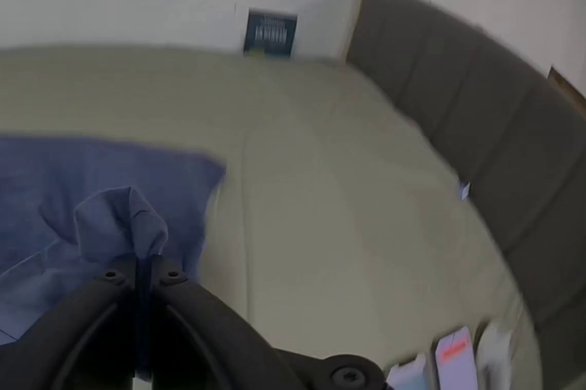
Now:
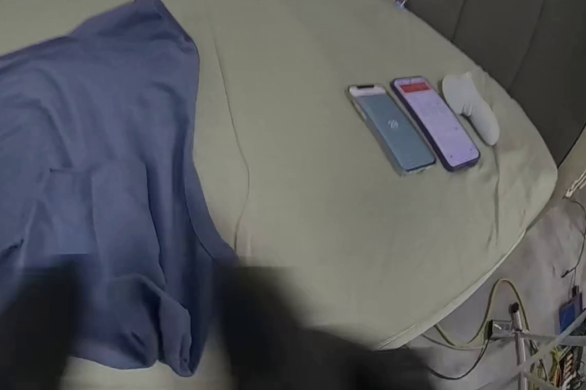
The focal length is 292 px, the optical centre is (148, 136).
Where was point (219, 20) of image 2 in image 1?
[258, 224]
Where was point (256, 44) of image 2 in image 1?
[302, 292]
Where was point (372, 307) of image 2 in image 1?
out of view
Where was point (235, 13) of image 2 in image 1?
[281, 208]
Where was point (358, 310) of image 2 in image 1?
out of view
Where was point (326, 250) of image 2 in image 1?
out of view
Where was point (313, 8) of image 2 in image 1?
[375, 202]
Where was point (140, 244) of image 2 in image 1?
out of view
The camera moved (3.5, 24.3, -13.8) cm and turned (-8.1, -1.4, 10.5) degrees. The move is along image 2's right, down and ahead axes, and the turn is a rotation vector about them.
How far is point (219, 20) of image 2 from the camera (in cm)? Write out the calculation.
Match in image 1: (258, 224)
Lens distortion: too large to triangulate
Depth ~ 48.7 cm
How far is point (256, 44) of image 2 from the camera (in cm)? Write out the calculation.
Match in image 1: (302, 292)
Lens distortion: too large to triangulate
Depth ~ 41.9 cm
